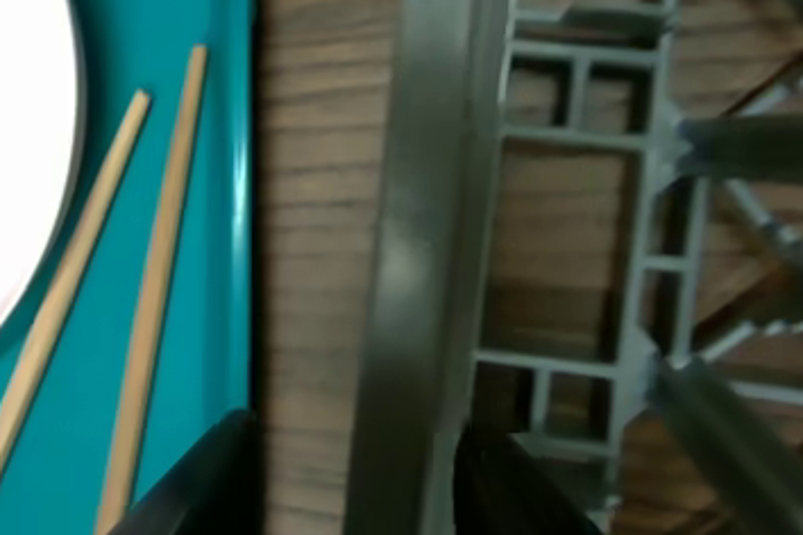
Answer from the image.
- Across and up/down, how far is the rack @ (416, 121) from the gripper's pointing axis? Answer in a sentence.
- It's 0.7 cm to the right and 4.2 cm up.
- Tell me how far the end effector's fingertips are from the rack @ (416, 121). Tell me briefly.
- My estimate: 4.4 cm.
